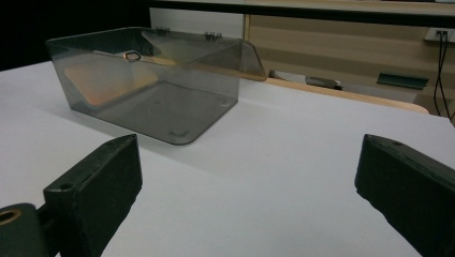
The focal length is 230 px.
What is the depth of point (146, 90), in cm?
25.5
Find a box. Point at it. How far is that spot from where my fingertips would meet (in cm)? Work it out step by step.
Where the fingertips would meet: at (245, 146), depth ≈ 11.2 cm
Box: at (150, 79), depth ≈ 24.5 cm
Forward = object depth − fingertip depth = 24.5 − 11.2 = 13.3 cm
Right of the fingertips ≈ -8.9 cm
Down from the fingertips ≈ -6.0 cm
Straight-line distance = √(forward² + right² + down²) = √(13.3² + (-8.9)² + (-6.0)²) = 17.1 cm
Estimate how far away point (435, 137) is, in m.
0.308
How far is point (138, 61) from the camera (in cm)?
24.0
